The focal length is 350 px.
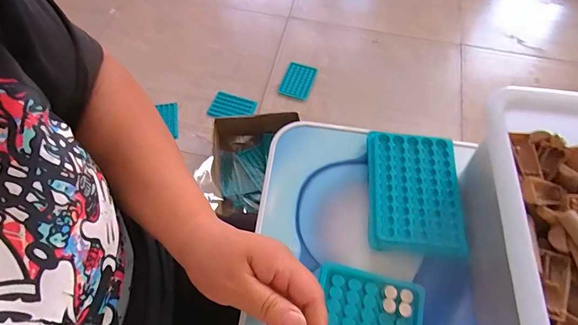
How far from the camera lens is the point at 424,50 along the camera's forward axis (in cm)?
119.4

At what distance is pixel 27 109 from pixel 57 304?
4.47 inches

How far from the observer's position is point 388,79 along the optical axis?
1.201 metres

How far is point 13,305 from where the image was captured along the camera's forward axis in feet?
0.630

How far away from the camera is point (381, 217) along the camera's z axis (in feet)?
1.138

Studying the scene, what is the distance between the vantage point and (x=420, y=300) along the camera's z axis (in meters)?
0.321

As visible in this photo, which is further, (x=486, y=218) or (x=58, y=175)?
(x=486, y=218)

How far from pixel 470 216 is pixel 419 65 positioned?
953 millimetres

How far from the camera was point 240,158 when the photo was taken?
912 millimetres

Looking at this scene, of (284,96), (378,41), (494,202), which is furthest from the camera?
(378,41)

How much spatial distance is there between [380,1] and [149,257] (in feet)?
5.062

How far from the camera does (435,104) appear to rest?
1.122m

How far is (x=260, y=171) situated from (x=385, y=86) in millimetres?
561

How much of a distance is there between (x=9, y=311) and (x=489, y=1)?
1655 mm

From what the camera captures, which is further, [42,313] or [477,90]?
[477,90]

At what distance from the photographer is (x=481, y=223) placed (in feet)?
1.140

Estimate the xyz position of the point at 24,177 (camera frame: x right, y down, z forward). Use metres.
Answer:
(-0.146, 0.009, 0.195)

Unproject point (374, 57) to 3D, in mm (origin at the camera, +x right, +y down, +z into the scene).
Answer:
(293, -361, 1214)

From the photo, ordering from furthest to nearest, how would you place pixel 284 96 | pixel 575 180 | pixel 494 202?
pixel 284 96, pixel 494 202, pixel 575 180

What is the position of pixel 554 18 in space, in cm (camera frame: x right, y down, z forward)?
(101.1, -54.8, 134.4)

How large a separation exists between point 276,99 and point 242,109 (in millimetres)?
107

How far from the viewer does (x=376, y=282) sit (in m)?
0.331

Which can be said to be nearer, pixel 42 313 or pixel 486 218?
pixel 42 313
